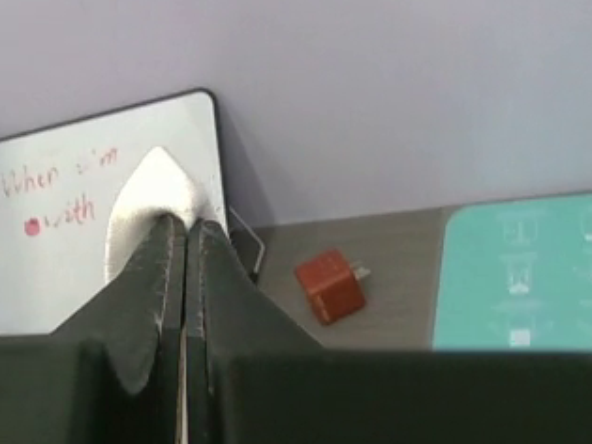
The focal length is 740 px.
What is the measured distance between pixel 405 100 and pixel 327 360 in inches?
33.58

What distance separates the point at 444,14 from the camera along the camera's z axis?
0.786 meters

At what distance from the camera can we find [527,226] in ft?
2.894

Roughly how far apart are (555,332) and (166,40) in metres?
0.535

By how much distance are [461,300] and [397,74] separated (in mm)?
258

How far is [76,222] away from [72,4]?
0.297 metres

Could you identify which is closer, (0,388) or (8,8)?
(0,388)

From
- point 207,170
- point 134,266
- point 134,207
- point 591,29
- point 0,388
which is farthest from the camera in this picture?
point 207,170

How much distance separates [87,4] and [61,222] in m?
0.308

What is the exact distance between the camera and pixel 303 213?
1017mm

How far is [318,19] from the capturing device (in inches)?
32.22

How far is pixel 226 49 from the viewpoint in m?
0.869

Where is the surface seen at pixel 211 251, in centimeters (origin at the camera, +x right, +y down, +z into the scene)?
(-1.4, 0.5, 12.1)

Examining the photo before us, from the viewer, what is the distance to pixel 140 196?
0.142 m

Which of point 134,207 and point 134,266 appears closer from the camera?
point 134,266

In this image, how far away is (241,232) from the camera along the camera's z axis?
104.4 centimetres

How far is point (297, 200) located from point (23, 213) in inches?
15.52

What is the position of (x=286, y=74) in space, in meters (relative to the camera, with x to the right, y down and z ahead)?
(-0.012, -0.177, 0.877)

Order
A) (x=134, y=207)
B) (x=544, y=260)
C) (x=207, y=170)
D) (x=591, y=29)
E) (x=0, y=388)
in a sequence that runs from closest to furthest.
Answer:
1. (x=0, y=388)
2. (x=134, y=207)
3. (x=591, y=29)
4. (x=544, y=260)
5. (x=207, y=170)

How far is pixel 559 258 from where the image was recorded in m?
0.831

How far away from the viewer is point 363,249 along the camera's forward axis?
94.2cm

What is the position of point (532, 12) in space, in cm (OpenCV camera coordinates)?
(24.0, -21.5, 76.5)

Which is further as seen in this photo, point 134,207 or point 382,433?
point 134,207
